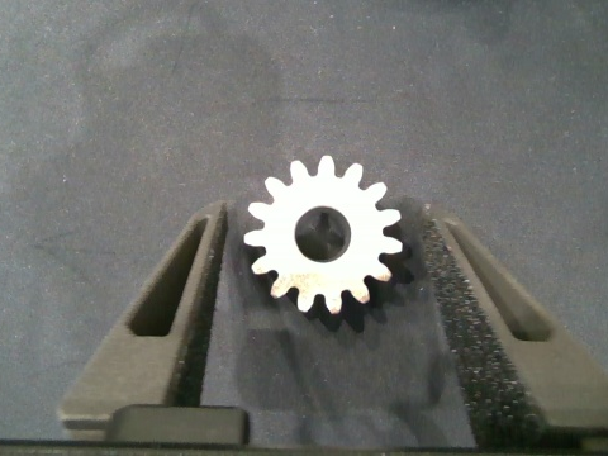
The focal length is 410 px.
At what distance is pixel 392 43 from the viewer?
0.138 meters

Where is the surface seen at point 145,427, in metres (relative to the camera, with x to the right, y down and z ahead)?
(-0.024, 0.030, 0.060)

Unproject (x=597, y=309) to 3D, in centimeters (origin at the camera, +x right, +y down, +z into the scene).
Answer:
(9.5, 2.7, 13.7)

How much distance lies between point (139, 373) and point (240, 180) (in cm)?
7.9

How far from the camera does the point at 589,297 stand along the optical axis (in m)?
0.137

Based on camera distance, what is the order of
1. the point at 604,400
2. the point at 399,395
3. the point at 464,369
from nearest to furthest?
the point at 604,400 → the point at 464,369 → the point at 399,395

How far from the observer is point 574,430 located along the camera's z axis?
0.064 m

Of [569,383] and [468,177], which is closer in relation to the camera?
[569,383]

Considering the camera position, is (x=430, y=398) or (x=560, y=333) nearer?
(x=560, y=333)

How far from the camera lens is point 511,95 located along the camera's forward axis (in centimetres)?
13.8

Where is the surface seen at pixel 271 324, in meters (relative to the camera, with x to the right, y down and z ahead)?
(-0.011, 0.032, 0.134)

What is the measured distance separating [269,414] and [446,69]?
128mm

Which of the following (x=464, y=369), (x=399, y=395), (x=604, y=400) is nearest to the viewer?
(x=604, y=400)

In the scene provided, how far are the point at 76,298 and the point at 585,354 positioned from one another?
140mm

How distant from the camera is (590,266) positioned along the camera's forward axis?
13.7 cm

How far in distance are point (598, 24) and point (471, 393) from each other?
0.427 feet

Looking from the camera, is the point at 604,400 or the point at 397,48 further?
the point at 397,48

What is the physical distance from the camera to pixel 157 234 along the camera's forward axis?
135 millimetres

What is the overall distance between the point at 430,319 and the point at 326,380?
1.54 inches

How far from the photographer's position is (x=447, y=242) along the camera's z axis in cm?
10.4

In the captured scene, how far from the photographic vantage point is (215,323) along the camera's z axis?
134mm

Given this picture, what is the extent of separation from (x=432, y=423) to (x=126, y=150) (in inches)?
5.32

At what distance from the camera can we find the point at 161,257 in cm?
13.4
